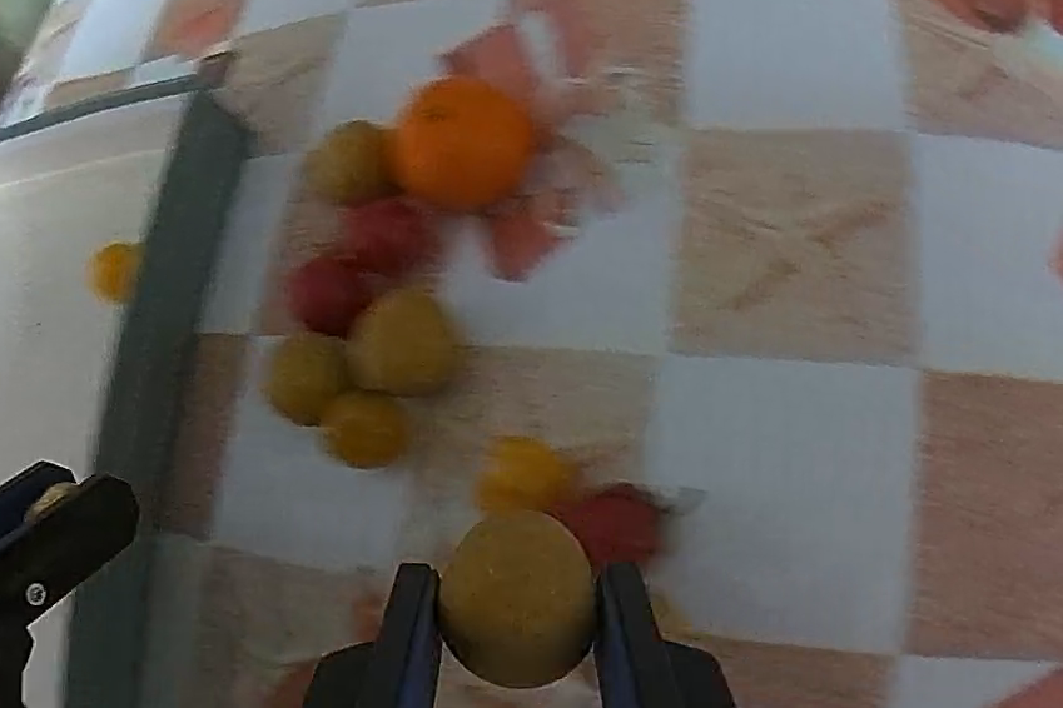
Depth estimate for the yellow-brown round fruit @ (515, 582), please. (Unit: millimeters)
105 mm
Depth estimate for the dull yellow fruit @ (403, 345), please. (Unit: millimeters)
191 mm
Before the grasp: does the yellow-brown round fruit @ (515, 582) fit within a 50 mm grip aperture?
yes
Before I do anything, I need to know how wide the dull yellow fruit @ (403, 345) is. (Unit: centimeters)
2.9 cm
